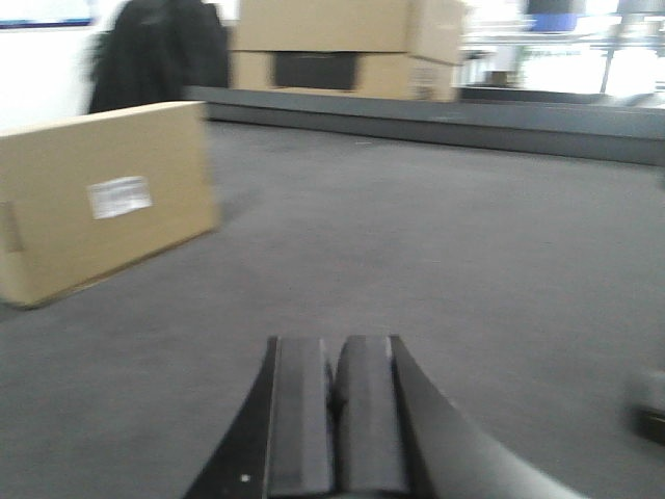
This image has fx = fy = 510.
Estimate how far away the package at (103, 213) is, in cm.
49.1
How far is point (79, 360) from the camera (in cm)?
39.2
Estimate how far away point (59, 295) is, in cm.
47.6
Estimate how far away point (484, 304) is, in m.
0.449
